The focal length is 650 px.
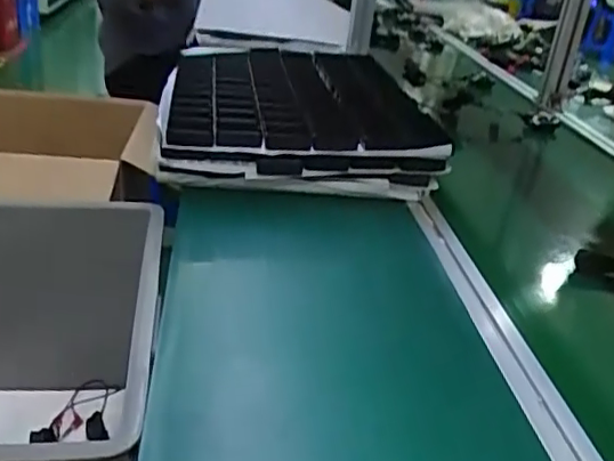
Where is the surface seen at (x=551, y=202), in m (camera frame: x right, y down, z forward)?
(0.545, -0.062, 1.451)

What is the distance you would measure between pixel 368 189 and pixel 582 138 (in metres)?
0.603

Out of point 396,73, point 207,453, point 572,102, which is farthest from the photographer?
point 396,73

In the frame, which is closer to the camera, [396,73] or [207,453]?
[207,453]

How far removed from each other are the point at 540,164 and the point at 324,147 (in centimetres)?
73.3

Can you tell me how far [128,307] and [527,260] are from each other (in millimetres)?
1086

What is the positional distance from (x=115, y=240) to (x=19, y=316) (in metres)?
0.202

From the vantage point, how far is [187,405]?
1.637ft

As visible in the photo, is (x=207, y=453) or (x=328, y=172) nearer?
(x=207, y=453)

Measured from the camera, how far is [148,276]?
0.724m

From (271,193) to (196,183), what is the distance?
0.331 feet

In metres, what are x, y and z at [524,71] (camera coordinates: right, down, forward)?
(0.538, -0.394, 1.613)

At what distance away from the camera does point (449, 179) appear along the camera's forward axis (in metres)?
1.440

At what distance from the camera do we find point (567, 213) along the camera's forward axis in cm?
145.0

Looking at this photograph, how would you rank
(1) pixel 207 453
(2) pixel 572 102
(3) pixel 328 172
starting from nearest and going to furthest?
(1) pixel 207 453 < (3) pixel 328 172 < (2) pixel 572 102

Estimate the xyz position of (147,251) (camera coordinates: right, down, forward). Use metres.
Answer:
(-0.177, 0.024, 0.726)

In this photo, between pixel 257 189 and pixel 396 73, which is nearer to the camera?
pixel 257 189

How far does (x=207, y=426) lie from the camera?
1.630 feet

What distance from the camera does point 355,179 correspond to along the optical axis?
0.852 m

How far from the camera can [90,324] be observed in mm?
834

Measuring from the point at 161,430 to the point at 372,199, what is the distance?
47.1 cm

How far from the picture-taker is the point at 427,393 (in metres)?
0.620

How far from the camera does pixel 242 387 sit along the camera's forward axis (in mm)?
487
